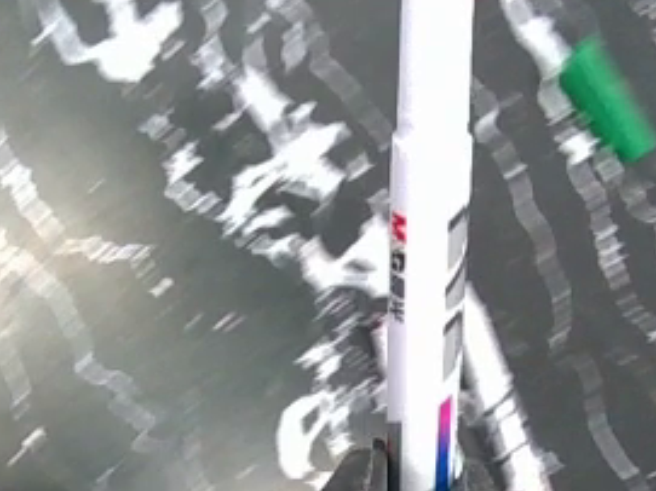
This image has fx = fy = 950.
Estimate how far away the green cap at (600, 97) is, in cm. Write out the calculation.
Actual size ~ 4.0 cm
Edges: (573, 52), (637, 157)
Size in the image = sqrt((637 - 573)**2 + (157 - 52)**2) = 123 px
Distance = focal length * actual size / size in the image = 950 * 4.0 / 123 = 30.9 cm
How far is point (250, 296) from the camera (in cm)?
25.0
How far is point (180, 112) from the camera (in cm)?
24.5
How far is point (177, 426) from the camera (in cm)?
23.7
